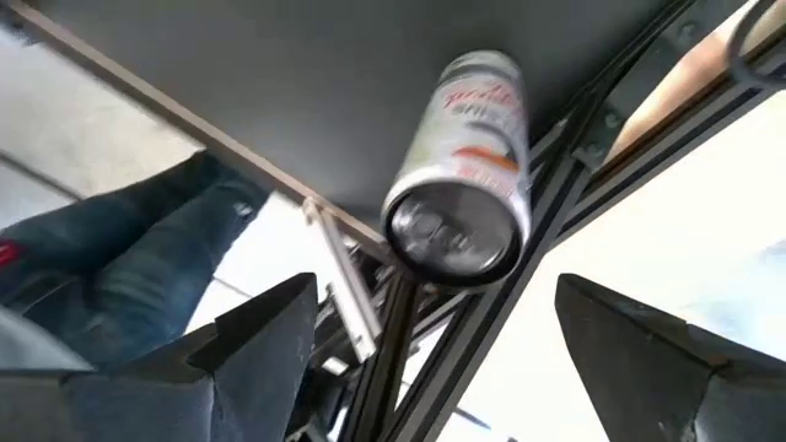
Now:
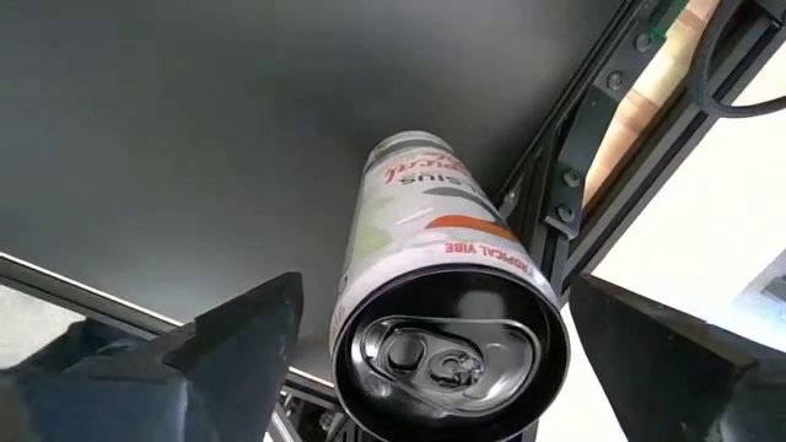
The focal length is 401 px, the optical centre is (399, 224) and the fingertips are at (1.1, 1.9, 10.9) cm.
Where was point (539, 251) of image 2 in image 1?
[561, 178]
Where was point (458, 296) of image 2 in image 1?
[463, 200]
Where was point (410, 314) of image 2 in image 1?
[433, 204]
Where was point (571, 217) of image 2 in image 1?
[597, 155]
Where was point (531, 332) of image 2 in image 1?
[503, 233]
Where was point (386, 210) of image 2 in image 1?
[436, 131]
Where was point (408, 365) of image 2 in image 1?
[426, 234]
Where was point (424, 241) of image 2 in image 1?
[449, 162]
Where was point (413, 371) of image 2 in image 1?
[428, 238]
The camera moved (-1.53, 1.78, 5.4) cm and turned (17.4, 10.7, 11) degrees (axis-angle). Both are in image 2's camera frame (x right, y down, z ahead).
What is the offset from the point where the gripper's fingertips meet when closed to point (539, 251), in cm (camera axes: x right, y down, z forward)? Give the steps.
Same point in image 1: (561, 178)
Lens distortion: small
With the camera's turn undone = (561, 178) rotated by (-17.4, -10.7, -11) degrees = (480, 278)
Parallax in x = 480 − 539 = -59 px
Pixels from centre = 480 − 399 = 81 px
Depth = (focal length × move right − pixels from centre × move ahead) / parallax = (401 × (-1.53) − 81 × 5.4) / (-59) = (-613.53 − 437.4) / (-59) = -1050.93 / (-59) = 17.8 cm
Right of the camera = (x − centre x) × depth / focal length = (539 − 399) × 17.8 / 401 = 6.2 cm
Down from the camera = (y − centre y) × depth / focal length = (251 − 224) × 17.8 / 401 = 1.2 cm
Offset = (right, down, depth) − fingertips = (6.2, 1.2, 17.8) − (1.1, 1.9, 10.9) = (5.1, -0.7, 6.9) cm
If I closed now, would that point be between the fingertips? no
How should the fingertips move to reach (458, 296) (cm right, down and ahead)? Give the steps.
Same point in image 1: (463, 200)
Lens distortion: small
With the camera's turn undone = (463, 200) rotated by (-17.4, -10.7, -11) degrees = (394, 318)
Parallax in x = 394 − 458 = -64 px
Pixels from centre = 394 − 399 = -5 px
Depth = (focal length × move right − pixels from centre × move ahead) / parallax = (401 × (-1.53) − (-5) × 5.4) / (-64) = (-613.53 − (-27)) / (-64) = -586.53 / (-64) = 9.2 cm
Right of the camera = (x − centre x) × depth / focal length = (458 − 399) × 9.2 / 401 = 1.4 cm
Down from the camera = (y − centre y) × depth / focal length = (296 − 224) × 9.2 / 401 = 1.7 cm
Offset = (right, down, depth) − fingertips = (1.4, 1.7, 9.2) − (1.1, 1.9, 10.9) = (0.3, -0.2, -1.7) cm
If I closed now, would that point be between the fingertips? yes
